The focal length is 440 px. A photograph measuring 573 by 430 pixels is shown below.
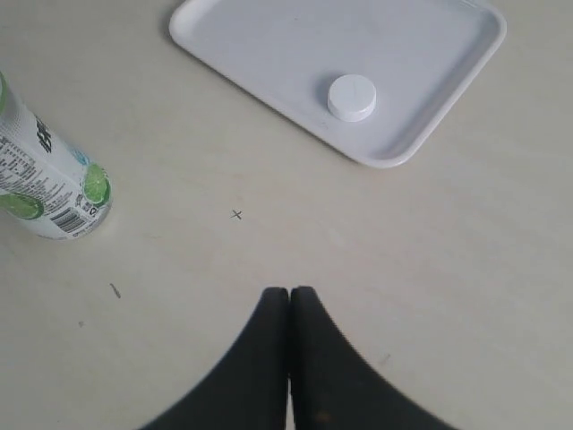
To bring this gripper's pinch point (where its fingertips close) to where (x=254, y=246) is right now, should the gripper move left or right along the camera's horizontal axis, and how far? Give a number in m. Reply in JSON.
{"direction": "left", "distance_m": 0.025}

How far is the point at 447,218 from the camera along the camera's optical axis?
1.072 feet

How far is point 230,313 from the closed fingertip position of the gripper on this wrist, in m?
0.207

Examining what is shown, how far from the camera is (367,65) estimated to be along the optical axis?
1.262ft

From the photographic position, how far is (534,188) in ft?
1.080

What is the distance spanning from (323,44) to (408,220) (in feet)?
0.588

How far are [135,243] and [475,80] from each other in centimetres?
30.7

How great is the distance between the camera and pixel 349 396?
0.069m

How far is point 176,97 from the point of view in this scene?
0.393 metres

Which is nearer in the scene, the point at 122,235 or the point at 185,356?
the point at 185,356

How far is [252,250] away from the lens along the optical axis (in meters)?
0.333

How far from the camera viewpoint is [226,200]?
35.1cm

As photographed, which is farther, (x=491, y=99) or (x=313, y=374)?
(x=491, y=99)

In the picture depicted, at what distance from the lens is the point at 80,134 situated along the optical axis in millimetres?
387

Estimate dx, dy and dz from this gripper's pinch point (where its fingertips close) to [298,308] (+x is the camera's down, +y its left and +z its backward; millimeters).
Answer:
(-8, -1, 19)

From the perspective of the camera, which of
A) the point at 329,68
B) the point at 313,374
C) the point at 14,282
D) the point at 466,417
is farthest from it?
the point at 329,68

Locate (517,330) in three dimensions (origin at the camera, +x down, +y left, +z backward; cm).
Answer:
(8.7, -15.2, -29.3)

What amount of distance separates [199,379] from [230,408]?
0.260 m

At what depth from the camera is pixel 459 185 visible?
336 millimetres

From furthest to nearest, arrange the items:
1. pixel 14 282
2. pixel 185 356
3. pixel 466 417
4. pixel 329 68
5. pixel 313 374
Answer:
pixel 329 68 → pixel 14 282 → pixel 185 356 → pixel 466 417 → pixel 313 374

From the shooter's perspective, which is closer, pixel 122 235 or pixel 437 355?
pixel 437 355

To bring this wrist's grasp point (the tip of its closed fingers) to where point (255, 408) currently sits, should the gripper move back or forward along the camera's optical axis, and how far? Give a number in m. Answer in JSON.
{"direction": "back", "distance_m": 0.054}

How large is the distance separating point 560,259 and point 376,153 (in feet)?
0.484

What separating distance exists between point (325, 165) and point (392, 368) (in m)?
0.156

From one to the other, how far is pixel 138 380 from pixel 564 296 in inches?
11.57

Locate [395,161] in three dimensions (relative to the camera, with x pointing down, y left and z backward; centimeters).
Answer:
(-2.7, -8.5, -34.0)

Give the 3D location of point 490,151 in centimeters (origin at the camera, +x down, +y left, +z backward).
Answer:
(-3.5, -15.8, -34.4)
